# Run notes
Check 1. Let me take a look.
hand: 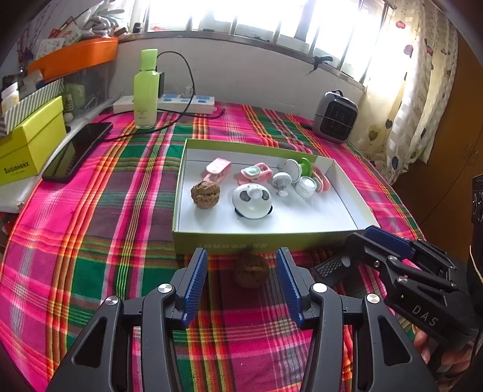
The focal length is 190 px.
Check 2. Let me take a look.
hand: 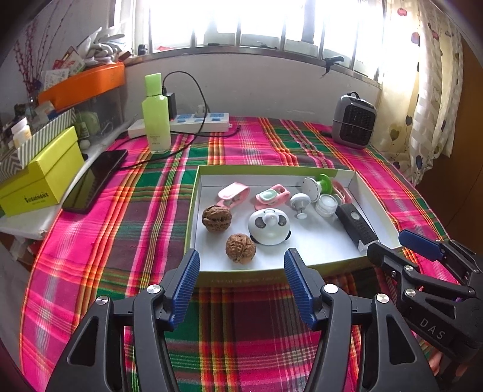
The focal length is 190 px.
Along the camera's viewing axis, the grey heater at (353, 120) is 14.4 inches out.
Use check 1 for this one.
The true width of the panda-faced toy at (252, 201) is 1.7 inches.
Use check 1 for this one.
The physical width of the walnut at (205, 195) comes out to 1.2 inches.
